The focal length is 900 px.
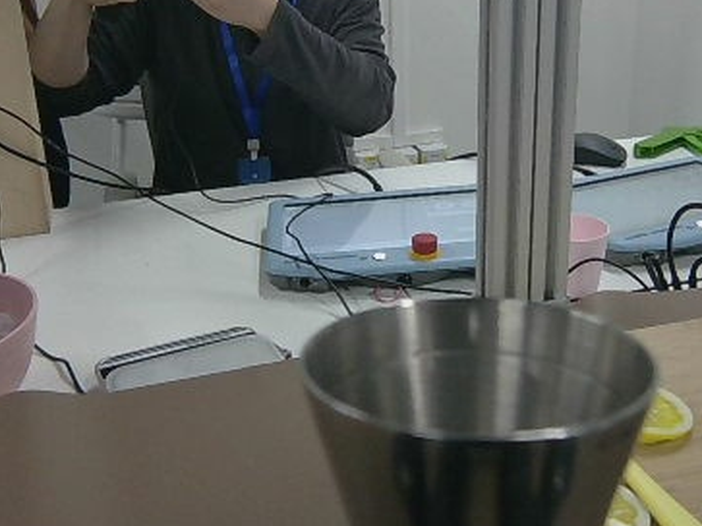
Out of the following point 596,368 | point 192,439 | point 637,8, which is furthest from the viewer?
point 637,8

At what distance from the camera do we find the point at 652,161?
52.41 inches

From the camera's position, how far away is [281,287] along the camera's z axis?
39.19 inches

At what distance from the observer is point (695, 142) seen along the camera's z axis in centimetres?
137.6

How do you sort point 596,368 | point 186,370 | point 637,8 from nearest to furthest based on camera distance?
point 596,368 < point 186,370 < point 637,8

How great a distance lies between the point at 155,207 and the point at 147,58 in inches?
13.51

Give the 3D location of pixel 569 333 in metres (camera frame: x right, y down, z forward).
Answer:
(0.036, 0.011, 0.146)

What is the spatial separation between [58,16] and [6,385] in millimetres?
699

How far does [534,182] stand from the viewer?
61.0 cm

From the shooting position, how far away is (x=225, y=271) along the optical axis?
104.5 centimetres

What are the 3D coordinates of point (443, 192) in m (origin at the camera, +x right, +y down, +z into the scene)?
(0.120, -0.091, 1.157)

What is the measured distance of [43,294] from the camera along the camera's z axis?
1001 mm

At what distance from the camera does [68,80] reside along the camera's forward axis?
1.322m

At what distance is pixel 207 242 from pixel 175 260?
0.061 meters

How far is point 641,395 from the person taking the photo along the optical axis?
0.429 feet

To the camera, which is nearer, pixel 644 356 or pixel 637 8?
pixel 644 356

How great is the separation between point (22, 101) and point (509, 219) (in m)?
0.726

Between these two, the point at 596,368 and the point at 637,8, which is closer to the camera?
the point at 596,368

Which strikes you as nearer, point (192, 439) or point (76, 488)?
point (76, 488)

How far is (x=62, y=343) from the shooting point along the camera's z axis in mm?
896

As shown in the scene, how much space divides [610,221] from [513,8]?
0.552m

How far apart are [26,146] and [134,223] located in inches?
6.46

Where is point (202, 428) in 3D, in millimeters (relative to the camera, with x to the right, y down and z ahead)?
(-92, 102, 572)
